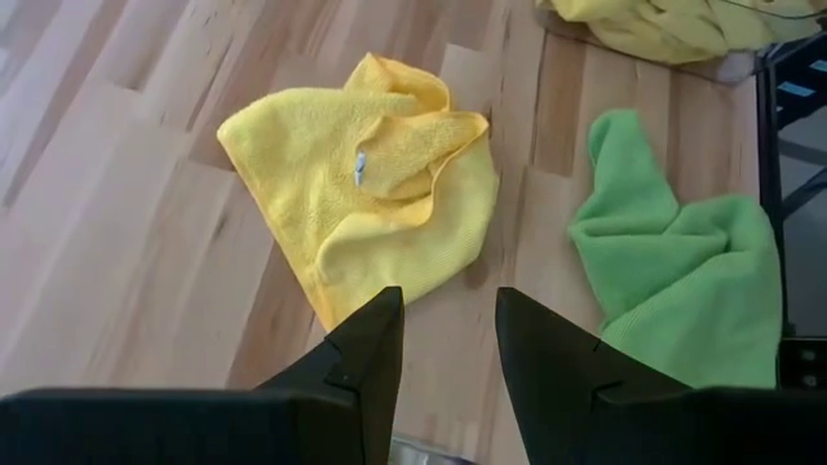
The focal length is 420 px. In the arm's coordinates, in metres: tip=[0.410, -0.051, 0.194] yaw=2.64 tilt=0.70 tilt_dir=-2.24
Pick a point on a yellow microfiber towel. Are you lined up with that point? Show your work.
Yellow microfiber towel: pixel (389, 231)
Spot straight below the gripper: (395, 356)
Error right in the picture ≈ -0.007 m
Error up in the picture ≈ 0.084 m
Picture right, in the arm's axes = (cos(yaw), sin(yaw)) = (cos(2.64), sin(2.64)) = (-0.877, 0.481)
Picture up, in the arm's axes = (-sin(yaw), cos(yaw)) = (-0.481, -0.877)
Move = error right × picture right + error up × picture up = -0.007 × (-0.877, 0.481) + 0.084 × (-0.481, -0.877) = (-0.034, -0.077) m
Goal = tip + move = (0.410, -0.051) + (-0.034, -0.077) = (0.376, -0.128) m
Distance to move = √((-0.034)² + (-0.077)²) = 0.084 m
Lined up (within 0.02 m)? 0.084 ≥ 0.02, so no
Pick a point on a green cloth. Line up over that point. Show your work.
Green cloth: pixel (679, 258)
Spot straight below the gripper: (395, 356)
Error right in the picture ≈ 0.206 m
Error up in the picture ≈ 0.066 m
Picture right, in the arm's axes = (cos(yaw), sin(yaw)) = (cos(2.64), sin(2.64)) = (-0.877, 0.481)
Picture up, in the arm's axes = (-sin(yaw), cos(yaw)) = (-0.481, -0.877)
Move = error right × picture right + error up × picture up = 0.206 × (-0.877, 0.481) + 0.066 × (-0.481, -0.877) = (-0.212, 0.041) m
Goal = tip + move = (0.410, -0.051) + (-0.212, 0.041) = (0.198, -0.010) m
Distance to move = √((-0.212)² + 0.041²) = 0.216 m
Already lined up (within 0.02 m)? 0.216 ≥ 0.02, so no
